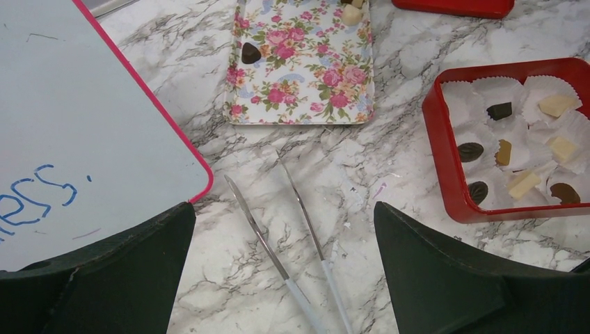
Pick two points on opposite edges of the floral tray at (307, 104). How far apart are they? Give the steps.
True size ≈ 21.5 cm
Edge pixels: (228, 62), (372, 62)
Size in pixels = 372 − 228 = 144 px
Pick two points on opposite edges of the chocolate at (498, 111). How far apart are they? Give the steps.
True size ≈ 3.1 cm
Edge pixels: (488, 115), (511, 107)
Size in pixels = √((511 − 488)² + (115 − 107)²) = 24 px
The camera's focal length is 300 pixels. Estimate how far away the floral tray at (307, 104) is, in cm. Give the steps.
Distance = focal length × true size ÷ size in pixels = 300 × 21.5 ÷ 144 = 44.8 cm
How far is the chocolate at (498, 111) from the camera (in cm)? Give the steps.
Distance = focal length × true size ÷ size in pixels = 300 × 3.1 ÷ 24 = 38.8 cm
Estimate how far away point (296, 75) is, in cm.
45.1
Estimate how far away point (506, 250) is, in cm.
35.1
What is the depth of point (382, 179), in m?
0.392
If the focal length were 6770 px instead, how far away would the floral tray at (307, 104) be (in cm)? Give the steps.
Distance = focal length × true size ÷ size in pixels = 6770 × 21.5 ÷ 144 = 1010.8 cm
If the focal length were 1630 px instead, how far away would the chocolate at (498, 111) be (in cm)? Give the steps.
Distance = focal length × true size ÷ size in pixels = 1630 × 3.1 ÷ 24 = 210.5 cm
